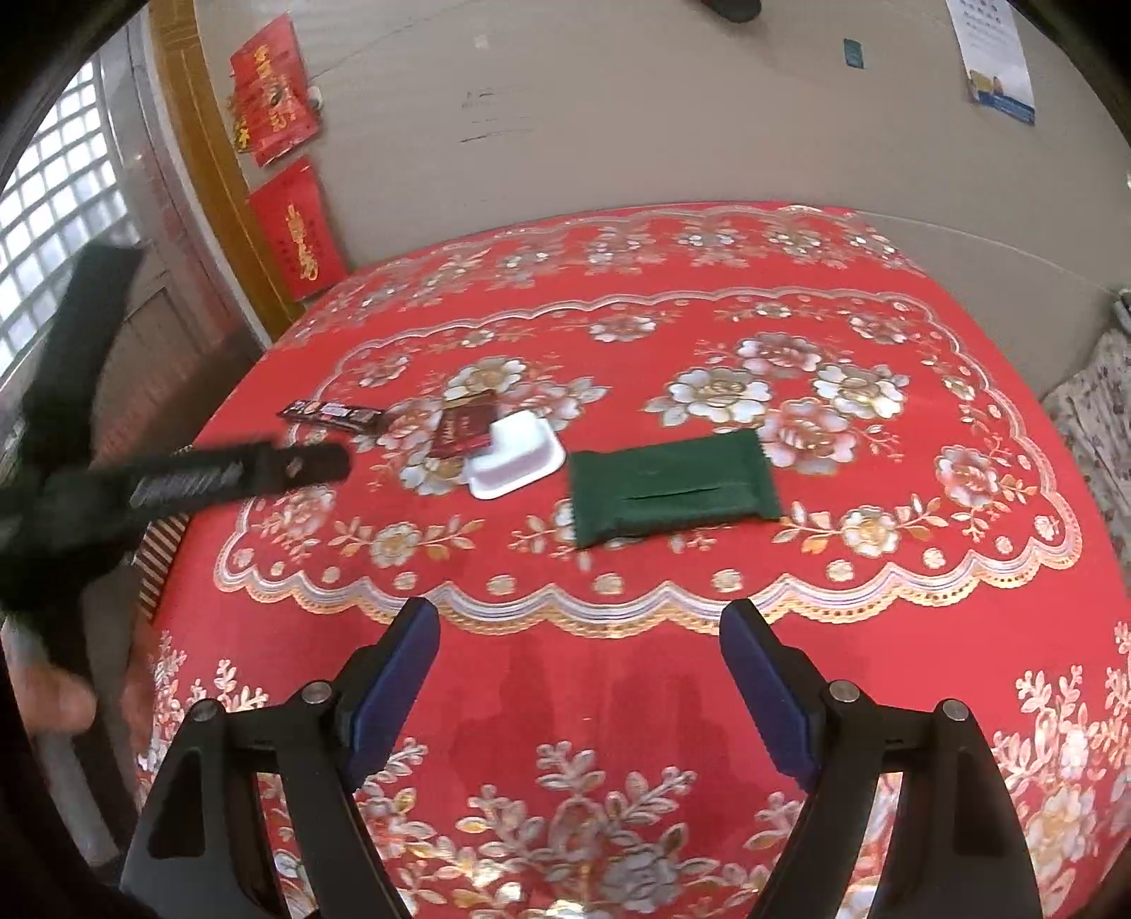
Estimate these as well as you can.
To slide the dark bar to the nearest side edge of the photo, which way should it move, left or right?
Left.

Rotate this picture by 180°. Which side is the green pouch on relative to the dark bar, left or right?
Left.

If the dark bar were perfectly sharp in this shot, would any blur on the green pouch come from it being behind the focus or in front of the focus?
In front of the focus.

Suppose a person claims the green pouch is farther from the lens than the dark bar. Is that person wrong or right?
Wrong.

